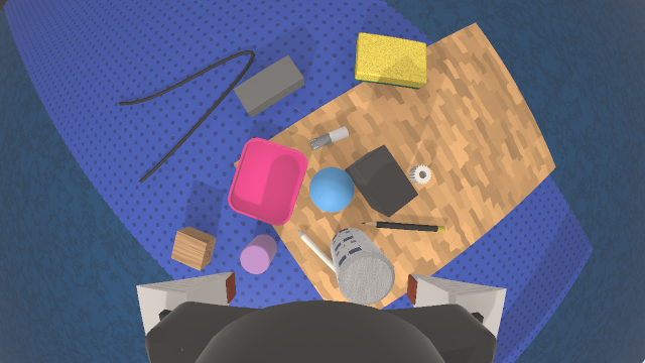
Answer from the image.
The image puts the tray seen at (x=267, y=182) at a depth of 371 mm.
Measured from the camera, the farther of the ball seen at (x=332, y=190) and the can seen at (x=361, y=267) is the ball.
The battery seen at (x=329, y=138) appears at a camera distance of 361 mm.
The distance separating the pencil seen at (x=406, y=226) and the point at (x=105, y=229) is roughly 1533 mm.
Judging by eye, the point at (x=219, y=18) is 371 mm from the camera.
